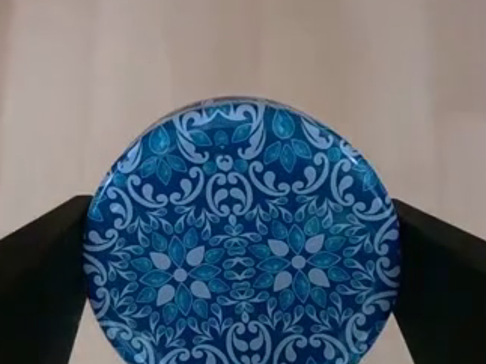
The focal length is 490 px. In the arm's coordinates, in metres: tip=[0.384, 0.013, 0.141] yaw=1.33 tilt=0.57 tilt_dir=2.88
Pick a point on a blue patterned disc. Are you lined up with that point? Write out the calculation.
Blue patterned disc: at (241, 251)
Where the gripper would land: (232, 219)
Error right in the picture ≈ 0.000 m
Error up in the picture ≈ -0.007 m
Picture right, in the arm's axes = (cos(yaw), sin(yaw)) = (cos(1.33), sin(1.33)) = (0.238, 0.971)
Picture up, in the arm's axes = (-sin(yaw), cos(yaw)) = (-0.971, 0.238)
Move = error right × picture right + error up × picture up = 0.000 × (0.238, 0.971) + (-0.007) × (-0.971, 0.238) = (0.007, -0.002) m
Goal = tip + move = (0.384, 0.013) + (0.007, -0.002) = (0.391, 0.011) m
Length of the move = √(0.007² + (-0.002)²) = 0.007 m
Lined up (within 0.02 m)? 0.007 < 0.02, so yes
